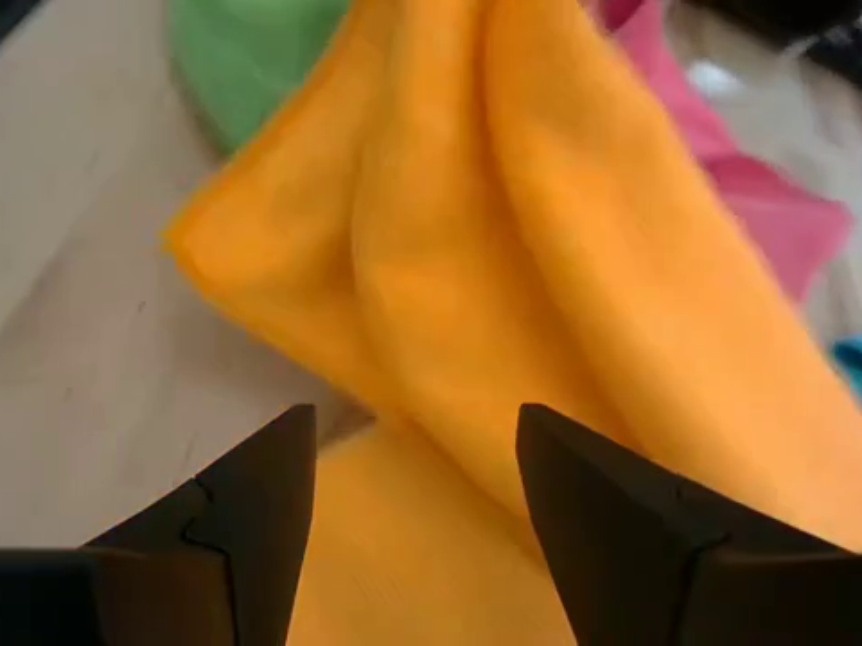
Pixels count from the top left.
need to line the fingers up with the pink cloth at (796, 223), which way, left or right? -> Right.
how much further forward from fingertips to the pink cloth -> 18.1 cm.
